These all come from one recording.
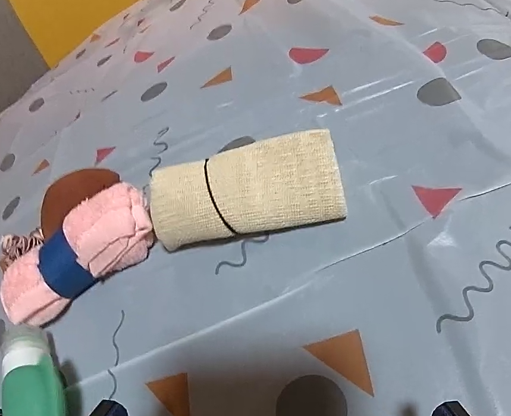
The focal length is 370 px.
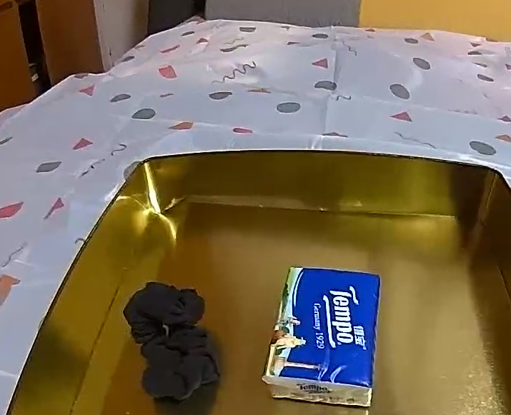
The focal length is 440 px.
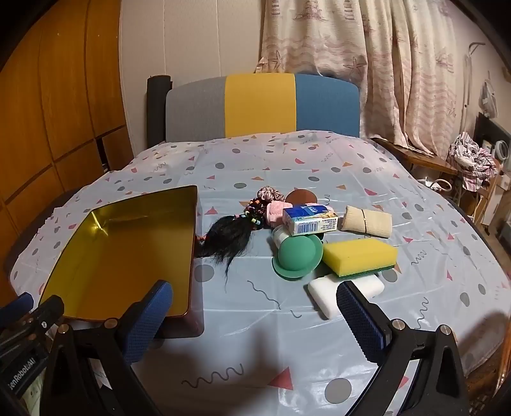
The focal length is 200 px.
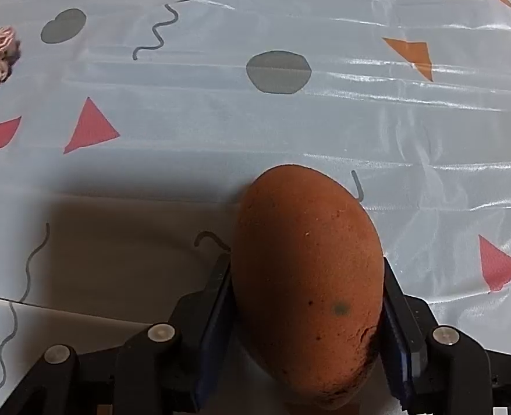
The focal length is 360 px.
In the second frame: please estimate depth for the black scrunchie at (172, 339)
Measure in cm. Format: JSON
{"value_cm": 22.8}
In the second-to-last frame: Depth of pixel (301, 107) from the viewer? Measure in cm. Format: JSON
{"value_cm": 87.8}
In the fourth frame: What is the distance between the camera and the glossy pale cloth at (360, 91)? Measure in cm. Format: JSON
{"value_cm": 15.3}
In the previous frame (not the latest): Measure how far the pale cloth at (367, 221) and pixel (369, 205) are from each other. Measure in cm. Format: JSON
{"value_cm": 11.1}
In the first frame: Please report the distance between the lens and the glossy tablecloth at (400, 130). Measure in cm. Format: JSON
{"value_cm": 20.7}
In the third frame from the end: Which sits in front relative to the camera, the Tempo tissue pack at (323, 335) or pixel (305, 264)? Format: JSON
{"value": "Tempo tissue pack at (323, 335)"}
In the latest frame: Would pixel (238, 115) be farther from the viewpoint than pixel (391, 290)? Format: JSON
{"value": true}
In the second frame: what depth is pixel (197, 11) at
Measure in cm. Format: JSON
{"value_cm": 110.9}
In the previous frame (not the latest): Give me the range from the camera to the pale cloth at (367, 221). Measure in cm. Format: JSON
{"value_cm": 32.1}
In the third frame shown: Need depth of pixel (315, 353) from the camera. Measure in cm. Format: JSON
{"value_cm": 17.3}
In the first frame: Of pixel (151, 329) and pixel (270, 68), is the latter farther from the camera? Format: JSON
{"value": true}
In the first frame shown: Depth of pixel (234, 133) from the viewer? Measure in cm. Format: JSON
{"value_cm": 26.1}
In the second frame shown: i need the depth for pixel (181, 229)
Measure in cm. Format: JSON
{"value_cm": 33.8}
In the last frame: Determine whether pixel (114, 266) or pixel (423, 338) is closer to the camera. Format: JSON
{"value": "pixel (423, 338)"}
